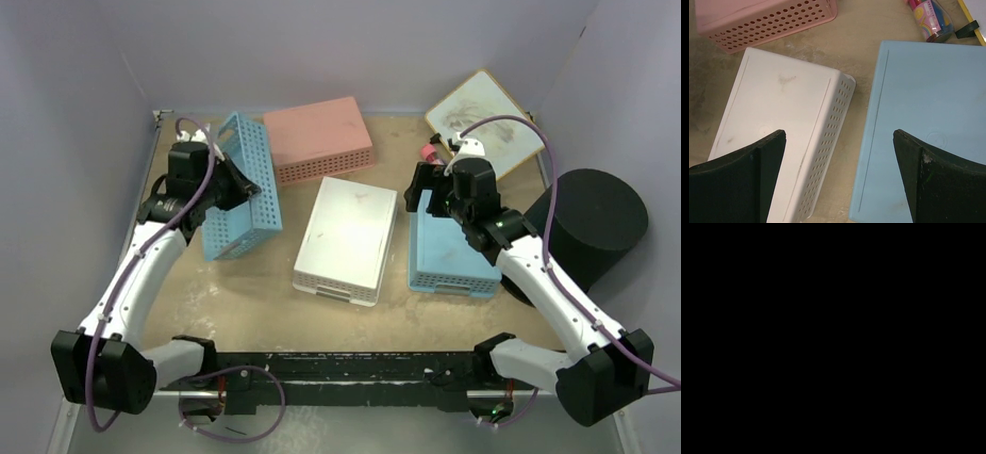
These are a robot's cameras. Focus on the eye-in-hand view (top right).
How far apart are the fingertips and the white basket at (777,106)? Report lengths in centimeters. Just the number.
18.3
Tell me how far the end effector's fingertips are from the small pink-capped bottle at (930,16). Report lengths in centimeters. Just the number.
26.9
